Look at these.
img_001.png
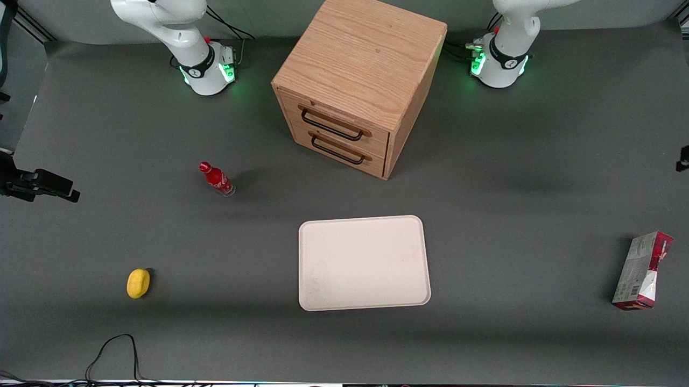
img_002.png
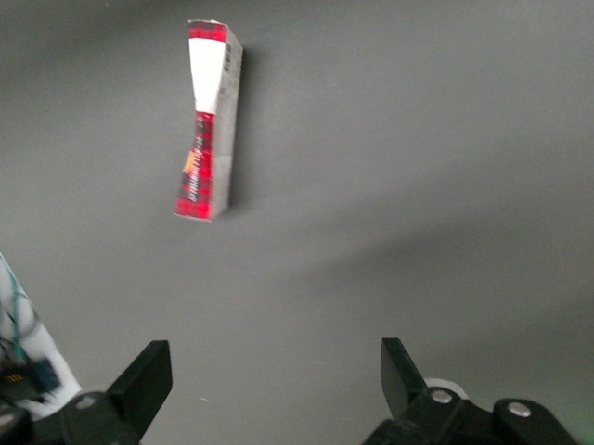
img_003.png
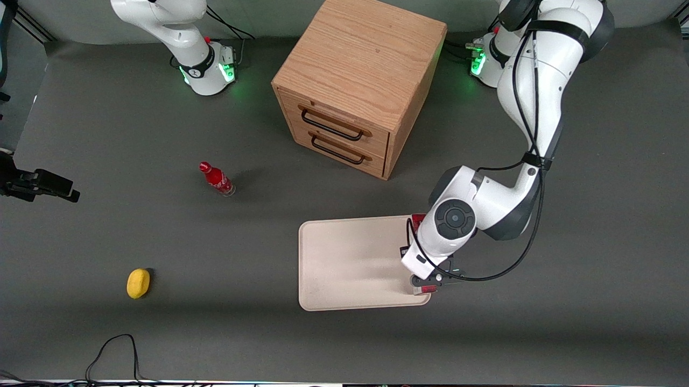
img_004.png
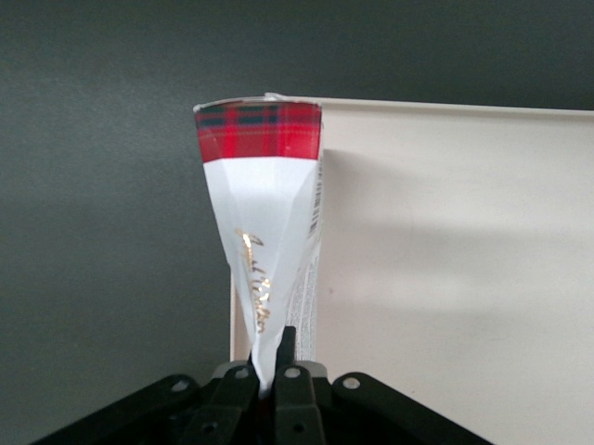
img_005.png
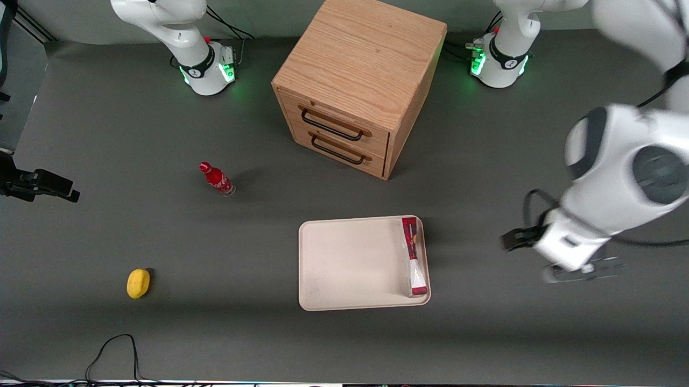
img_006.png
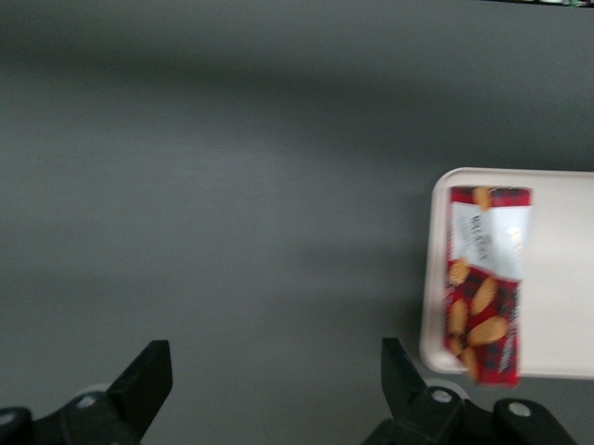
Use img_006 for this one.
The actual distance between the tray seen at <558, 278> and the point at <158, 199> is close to 530 mm.
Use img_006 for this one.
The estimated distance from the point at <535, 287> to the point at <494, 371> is 154 mm.
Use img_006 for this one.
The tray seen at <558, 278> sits 466 mm from the camera.
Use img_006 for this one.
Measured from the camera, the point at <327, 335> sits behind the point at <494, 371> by 99 mm.
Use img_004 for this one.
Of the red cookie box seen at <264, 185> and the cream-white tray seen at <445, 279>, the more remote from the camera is the cream-white tray.
